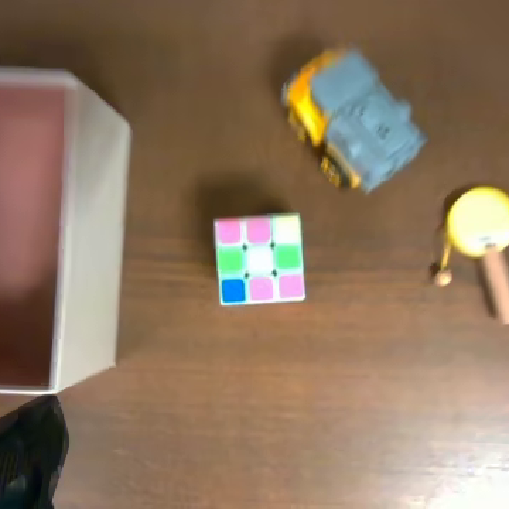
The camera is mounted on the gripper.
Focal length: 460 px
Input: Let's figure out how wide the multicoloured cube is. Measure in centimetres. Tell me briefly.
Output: Measured across, the multicoloured cube comes to 6 centimeters.
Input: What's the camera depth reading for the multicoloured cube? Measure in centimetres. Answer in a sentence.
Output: In camera coordinates, the multicoloured cube has a depth of 30 centimeters.
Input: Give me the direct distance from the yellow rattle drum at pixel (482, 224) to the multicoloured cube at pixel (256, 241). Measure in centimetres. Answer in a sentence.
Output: The yellow rattle drum at pixel (482, 224) and the multicoloured cube at pixel (256, 241) are 17 centimeters apart.
